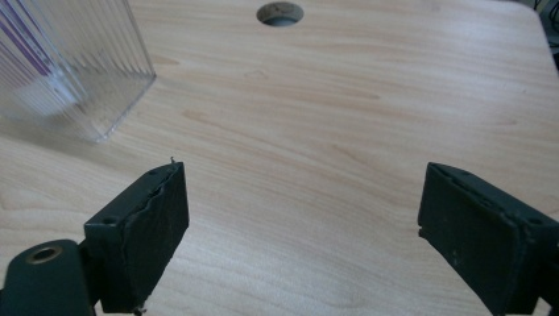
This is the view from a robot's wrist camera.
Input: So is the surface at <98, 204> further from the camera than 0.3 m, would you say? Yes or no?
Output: no
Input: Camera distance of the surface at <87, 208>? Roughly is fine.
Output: About 18 cm.
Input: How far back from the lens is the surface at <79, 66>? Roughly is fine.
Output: I'd say 18 cm.
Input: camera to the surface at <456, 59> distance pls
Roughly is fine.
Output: The depth is 25 cm.
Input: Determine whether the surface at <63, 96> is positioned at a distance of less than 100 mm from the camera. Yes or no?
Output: no
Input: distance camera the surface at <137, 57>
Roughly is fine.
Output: The camera is 22 cm from the surface at <137, 57>.
